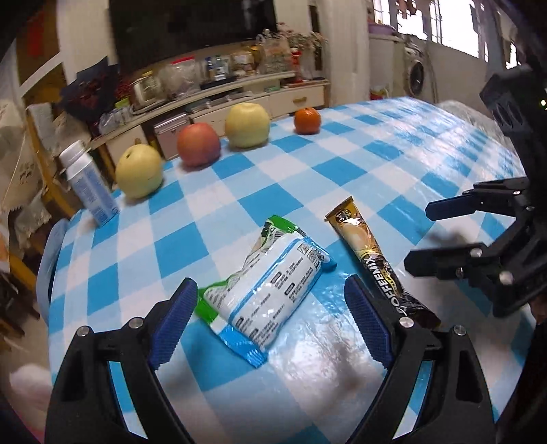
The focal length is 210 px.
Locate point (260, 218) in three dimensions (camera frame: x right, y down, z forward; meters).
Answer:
(-0.011, -0.005, 0.220)

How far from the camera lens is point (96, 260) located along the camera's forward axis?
0.672 ft

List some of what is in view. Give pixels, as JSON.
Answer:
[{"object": "small milk bottle", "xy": [89, 186]}]

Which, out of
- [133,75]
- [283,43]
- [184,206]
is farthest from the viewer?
[283,43]

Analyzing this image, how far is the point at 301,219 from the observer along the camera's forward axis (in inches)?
8.36

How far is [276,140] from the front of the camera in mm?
351

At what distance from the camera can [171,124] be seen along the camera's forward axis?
103.2 cm

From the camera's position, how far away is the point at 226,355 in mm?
127

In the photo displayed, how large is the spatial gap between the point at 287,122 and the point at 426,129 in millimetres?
349

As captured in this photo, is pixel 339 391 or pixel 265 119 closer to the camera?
pixel 339 391

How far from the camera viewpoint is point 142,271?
0.187 meters

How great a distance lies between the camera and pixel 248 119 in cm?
30.2

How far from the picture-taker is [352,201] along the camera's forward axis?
0.195 meters

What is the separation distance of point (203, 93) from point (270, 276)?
130.0cm

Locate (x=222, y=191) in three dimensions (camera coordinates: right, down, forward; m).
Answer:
(-0.061, -0.041, 0.263)

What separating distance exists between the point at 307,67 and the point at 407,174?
67.00 inches

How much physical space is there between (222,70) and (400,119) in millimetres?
1296

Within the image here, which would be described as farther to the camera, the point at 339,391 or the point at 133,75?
the point at 133,75
